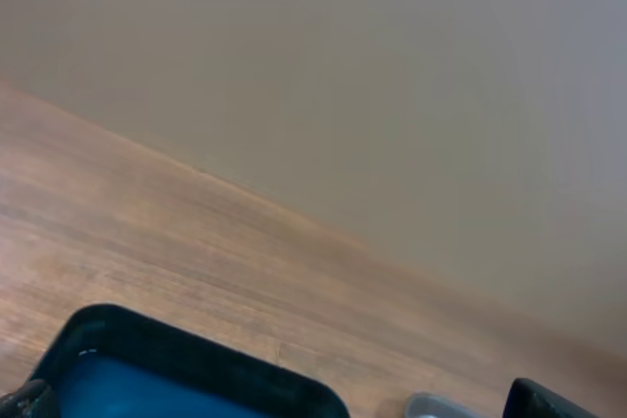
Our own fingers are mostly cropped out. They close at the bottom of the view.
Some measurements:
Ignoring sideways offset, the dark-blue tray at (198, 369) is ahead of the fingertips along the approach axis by 6.2 in.
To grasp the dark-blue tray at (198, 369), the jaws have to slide left.
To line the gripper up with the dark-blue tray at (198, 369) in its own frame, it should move 2.2 in left and 5.1 in down.
